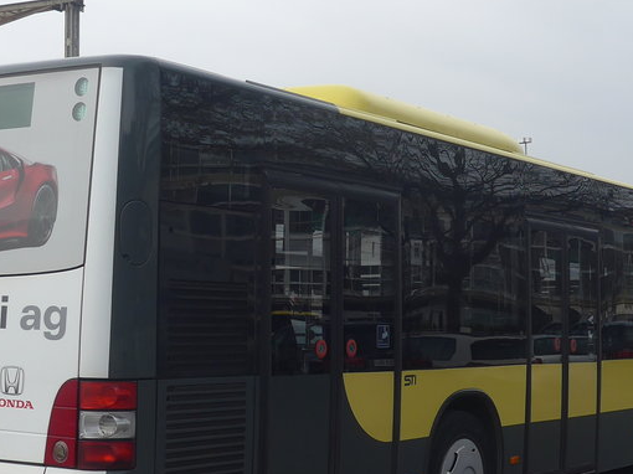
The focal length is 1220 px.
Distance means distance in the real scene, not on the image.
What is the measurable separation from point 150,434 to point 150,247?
903 mm

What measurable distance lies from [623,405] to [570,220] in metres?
1.93

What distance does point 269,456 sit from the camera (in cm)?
654

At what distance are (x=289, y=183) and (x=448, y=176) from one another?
1.88 meters

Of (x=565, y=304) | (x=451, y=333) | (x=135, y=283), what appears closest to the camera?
(x=135, y=283)

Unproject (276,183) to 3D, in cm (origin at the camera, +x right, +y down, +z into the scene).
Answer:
(-22, -30, 668)

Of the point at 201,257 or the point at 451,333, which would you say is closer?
the point at 201,257

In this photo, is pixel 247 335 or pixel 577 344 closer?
pixel 247 335

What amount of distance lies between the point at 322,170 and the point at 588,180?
13.7 feet

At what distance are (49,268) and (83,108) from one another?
2.65ft

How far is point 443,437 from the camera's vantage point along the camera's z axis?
8.15 m

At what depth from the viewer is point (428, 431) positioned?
794 centimetres

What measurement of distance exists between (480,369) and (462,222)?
1.04 metres

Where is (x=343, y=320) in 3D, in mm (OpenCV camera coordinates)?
(159, 492, 7145)

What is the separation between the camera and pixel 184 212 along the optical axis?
610cm

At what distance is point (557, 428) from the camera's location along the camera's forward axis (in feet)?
31.6

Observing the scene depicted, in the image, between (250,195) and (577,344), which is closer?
(250,195)

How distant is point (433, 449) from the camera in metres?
8.03

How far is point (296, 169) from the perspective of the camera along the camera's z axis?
6.85 m

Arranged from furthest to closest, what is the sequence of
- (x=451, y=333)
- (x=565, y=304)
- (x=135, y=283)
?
(x=565, y=304), (x=451, y=333), (x=135, y=283)

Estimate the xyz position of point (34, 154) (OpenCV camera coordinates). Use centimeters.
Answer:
(-143, -42, 622)

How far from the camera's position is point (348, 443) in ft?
23.5

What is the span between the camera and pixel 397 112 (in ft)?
27.1
